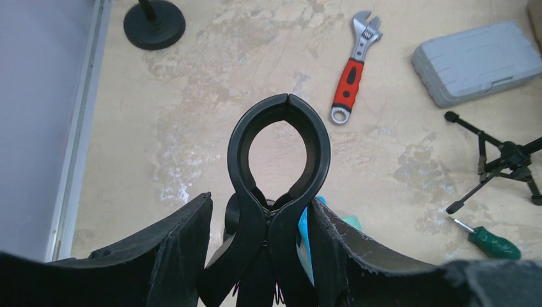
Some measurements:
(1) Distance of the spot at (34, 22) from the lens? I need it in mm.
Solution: 425 mm
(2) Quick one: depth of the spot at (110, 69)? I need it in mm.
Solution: 477 mm
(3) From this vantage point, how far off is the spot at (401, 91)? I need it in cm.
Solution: 49.1 cm
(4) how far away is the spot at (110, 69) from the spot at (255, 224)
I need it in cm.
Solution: 49.2 cm
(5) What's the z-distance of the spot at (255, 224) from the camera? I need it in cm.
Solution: 11.5 cm
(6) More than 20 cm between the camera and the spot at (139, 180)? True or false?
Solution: true
